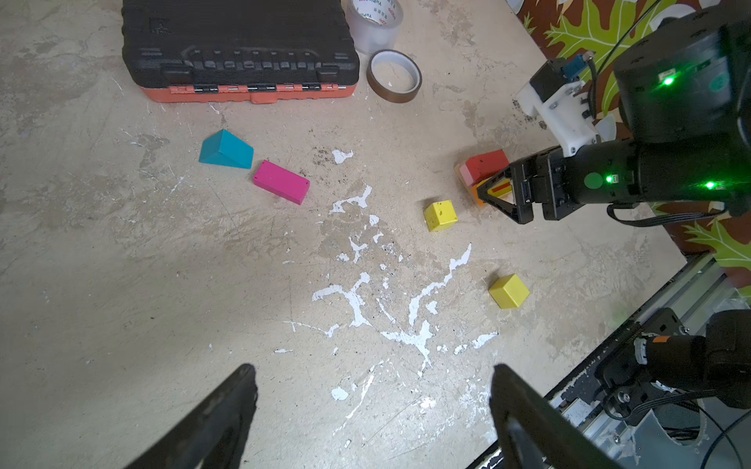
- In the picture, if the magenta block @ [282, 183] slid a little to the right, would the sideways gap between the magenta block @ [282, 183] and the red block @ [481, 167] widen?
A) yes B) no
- B)
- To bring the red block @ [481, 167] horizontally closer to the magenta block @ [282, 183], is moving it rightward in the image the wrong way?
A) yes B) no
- A)
